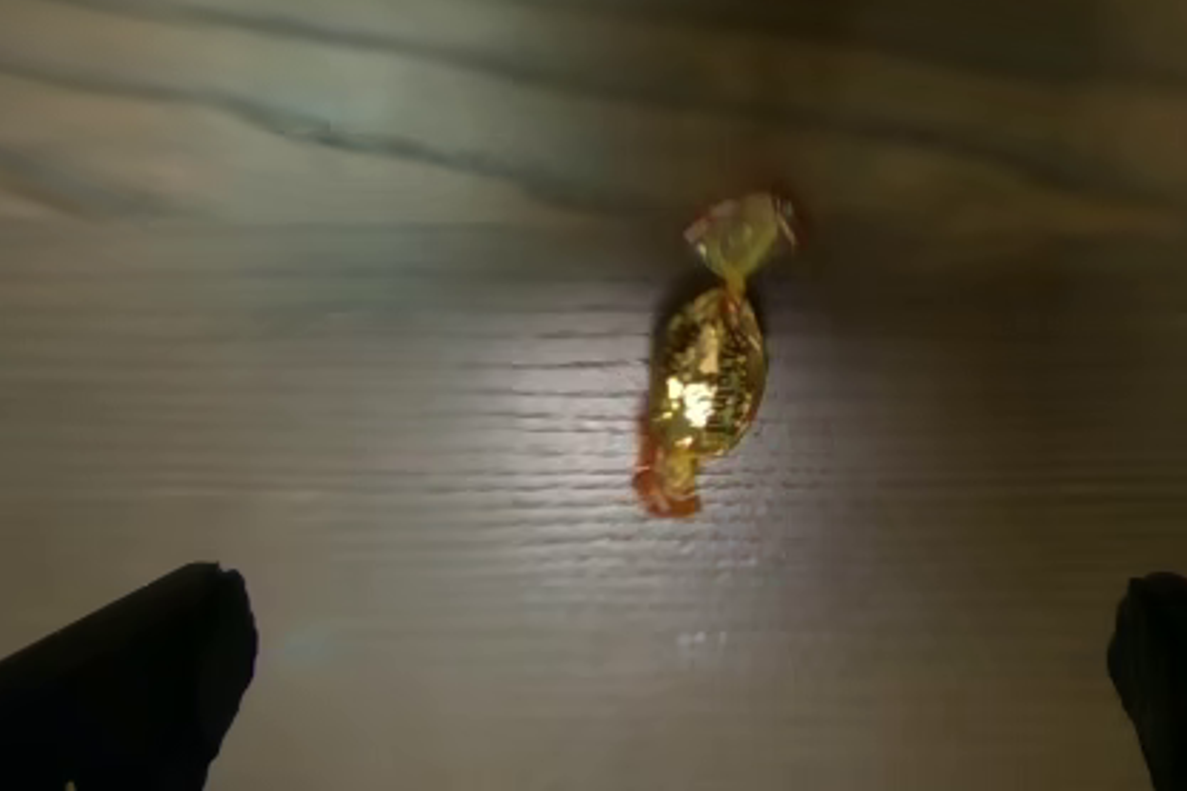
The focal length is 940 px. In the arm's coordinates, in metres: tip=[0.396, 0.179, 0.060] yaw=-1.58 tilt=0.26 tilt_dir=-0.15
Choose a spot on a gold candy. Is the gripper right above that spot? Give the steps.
Gold candy: pixel (710, 354)
Going straight down, the gripper lands at: (682, 385)
Error right in the picture ≈ 0.005 m
Error up in the picture ≈ 0.006 m
Picture right, in the arm's axes = (cos(yaw), sin(yaw)) = (cos(-1.58), sin(-1.58)) = (-0.009, -1.000)
Picture up, in the arm's axes = (-sin(yaw), cos(yaw)) = (1.000, -0.009)
Move = error right × picture right + error up × picture up = 0.005 × (-0.009, -1.000) + 0.006 × (1.000, -0.009) = (0.006, -0.005) m
New position = tip + move = (0.396, 0.179) + (0.006, -0.005) = (0.402, 0.174) m
Distance to move = √(0.006² + (-0.005)²) = 0.008 m
Lined up (within 0.02 m)? 0.008 < 0.02, so yes
